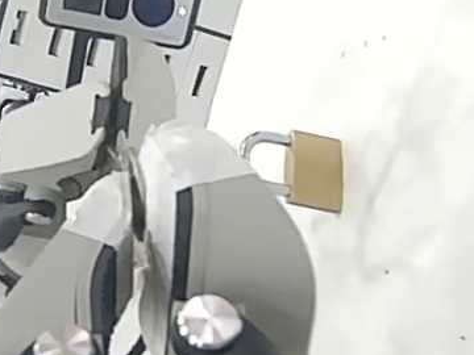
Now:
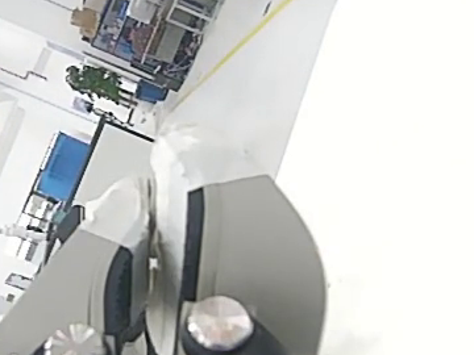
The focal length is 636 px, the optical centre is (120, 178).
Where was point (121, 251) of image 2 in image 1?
moved
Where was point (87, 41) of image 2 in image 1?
out of view
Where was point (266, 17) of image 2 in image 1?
out of view
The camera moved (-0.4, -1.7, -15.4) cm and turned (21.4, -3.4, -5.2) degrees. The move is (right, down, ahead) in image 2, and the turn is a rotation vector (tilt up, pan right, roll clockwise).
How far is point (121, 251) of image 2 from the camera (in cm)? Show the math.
Match in image 1: it moved, so can't triangulate
Depth by eye ≈ 11.7 cm
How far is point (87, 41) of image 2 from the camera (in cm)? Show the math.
Match in image 1: out of view, so can't triangulate
Depth by eye ≈ 612.6 cm
